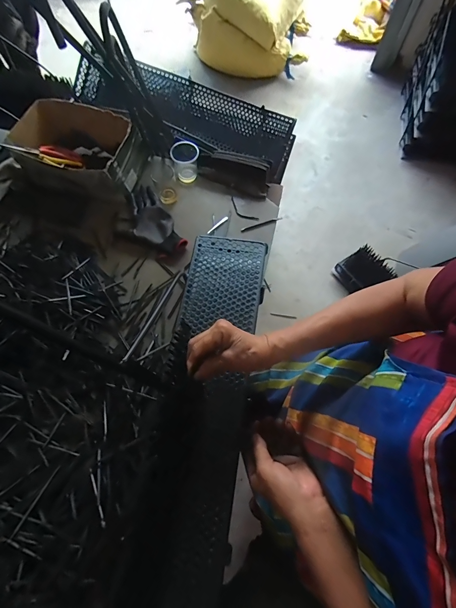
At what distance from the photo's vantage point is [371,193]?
1.419m

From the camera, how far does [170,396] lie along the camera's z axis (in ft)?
1.748

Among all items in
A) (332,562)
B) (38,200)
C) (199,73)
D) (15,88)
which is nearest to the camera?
(332,562)

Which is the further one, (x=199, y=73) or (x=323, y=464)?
(x=199, y=73)

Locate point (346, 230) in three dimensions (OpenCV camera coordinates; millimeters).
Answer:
(557, -348, 1367)

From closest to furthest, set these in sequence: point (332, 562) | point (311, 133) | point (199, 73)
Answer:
point (332, 562)
point (311, 133)
point (199, 73)

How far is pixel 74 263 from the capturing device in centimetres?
65.8

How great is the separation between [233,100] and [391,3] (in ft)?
6.729

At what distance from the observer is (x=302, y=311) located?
48.20 inches

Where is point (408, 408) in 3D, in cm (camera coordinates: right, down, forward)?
(15.1, 8.7, 24.2)

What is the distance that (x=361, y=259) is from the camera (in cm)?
118.1

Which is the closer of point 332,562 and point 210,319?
point 332,562

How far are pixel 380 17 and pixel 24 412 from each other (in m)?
2.907

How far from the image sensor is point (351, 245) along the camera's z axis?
1337mm

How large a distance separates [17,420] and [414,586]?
61.6 cm

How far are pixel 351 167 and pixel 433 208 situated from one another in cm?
43.9

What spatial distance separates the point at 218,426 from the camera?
1.700 ft

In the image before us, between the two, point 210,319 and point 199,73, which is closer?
point 210,319

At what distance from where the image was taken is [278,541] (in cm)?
45.4

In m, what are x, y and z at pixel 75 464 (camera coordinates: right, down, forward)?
(-0.267, 0.280, 0.508)

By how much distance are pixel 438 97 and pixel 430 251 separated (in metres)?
0.667

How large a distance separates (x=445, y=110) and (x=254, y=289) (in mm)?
1392

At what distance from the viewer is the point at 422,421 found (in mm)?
219
